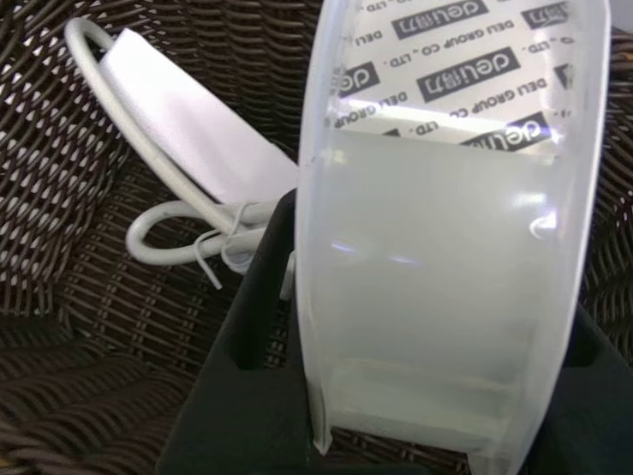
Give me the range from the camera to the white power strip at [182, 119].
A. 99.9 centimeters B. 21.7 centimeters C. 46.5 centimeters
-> B
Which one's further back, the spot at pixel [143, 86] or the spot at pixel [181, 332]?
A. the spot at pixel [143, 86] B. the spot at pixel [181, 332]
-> B
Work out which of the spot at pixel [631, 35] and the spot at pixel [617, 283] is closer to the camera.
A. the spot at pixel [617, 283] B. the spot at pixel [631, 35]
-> B
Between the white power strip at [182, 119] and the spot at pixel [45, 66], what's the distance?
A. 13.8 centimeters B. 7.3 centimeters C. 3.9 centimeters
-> B
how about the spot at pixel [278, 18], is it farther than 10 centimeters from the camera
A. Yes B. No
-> A
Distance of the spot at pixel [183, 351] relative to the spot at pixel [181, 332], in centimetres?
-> 0.9 centimeters.
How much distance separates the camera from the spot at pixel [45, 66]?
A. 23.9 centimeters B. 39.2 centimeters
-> A
